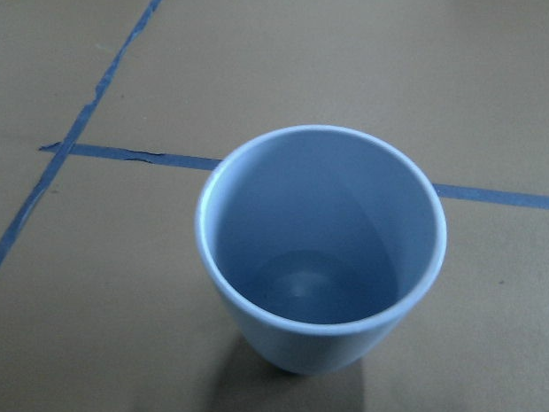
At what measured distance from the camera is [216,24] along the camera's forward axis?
376 mm

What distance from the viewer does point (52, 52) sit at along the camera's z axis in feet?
1.176

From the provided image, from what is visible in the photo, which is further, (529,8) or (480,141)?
(529,8)

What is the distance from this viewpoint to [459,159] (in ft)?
0.915

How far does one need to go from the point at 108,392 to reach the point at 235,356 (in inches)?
2.51

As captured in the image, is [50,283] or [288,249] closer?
[288,249]

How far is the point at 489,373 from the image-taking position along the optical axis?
0.202 metres

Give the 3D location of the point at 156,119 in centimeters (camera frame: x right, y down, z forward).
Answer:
(-8.9, -6.5, 30.8)

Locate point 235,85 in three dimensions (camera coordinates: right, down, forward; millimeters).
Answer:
(-32, -97, 328)

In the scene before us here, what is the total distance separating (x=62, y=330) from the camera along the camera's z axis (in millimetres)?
218

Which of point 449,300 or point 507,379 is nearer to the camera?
point 507,379

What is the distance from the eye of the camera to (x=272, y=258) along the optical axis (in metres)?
0.210

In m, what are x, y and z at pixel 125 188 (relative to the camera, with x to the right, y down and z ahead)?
(-0.099, -0.012, 0.272)

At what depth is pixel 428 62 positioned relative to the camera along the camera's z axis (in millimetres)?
338

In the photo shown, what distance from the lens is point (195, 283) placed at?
0.232 meters

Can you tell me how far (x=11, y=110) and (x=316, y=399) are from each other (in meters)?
0.305

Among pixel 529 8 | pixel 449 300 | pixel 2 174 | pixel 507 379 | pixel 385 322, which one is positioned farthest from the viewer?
pixel 529 8

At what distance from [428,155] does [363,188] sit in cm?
13.9

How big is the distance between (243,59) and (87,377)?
0.858ft

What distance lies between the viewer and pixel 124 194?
269 millimetres

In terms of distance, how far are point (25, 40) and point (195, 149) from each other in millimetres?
219

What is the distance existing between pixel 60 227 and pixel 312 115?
18.7 cm

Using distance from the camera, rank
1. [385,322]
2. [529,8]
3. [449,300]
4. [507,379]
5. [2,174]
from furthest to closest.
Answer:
[529,8]
[2,174]
[449,300]
[507,379]
[385,322]
